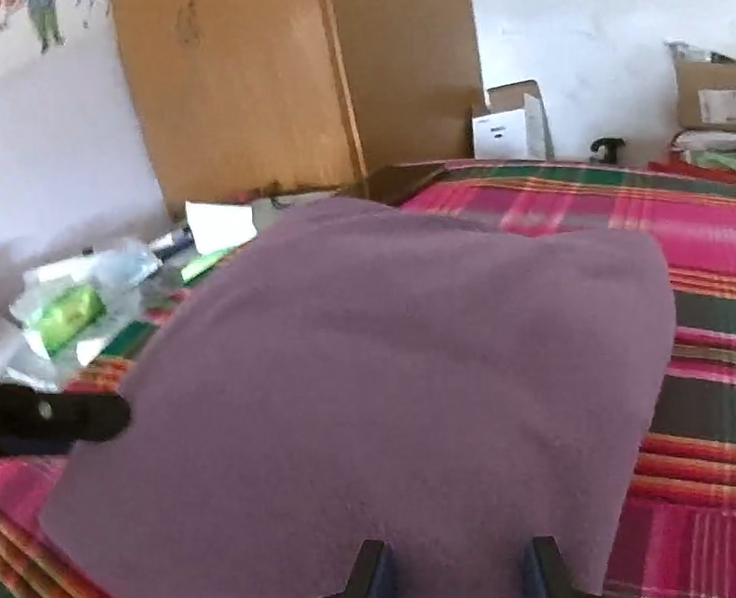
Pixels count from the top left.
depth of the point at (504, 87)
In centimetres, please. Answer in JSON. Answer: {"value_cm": 130.5}
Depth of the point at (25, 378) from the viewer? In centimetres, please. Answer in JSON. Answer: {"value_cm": 69.2}
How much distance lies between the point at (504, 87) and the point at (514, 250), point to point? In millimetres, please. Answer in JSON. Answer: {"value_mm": 1280}
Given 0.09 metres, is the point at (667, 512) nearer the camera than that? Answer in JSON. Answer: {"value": false}
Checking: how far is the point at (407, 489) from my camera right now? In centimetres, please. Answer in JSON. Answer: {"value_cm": 12.3}
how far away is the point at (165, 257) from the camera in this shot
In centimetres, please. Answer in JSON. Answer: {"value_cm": 91.1}
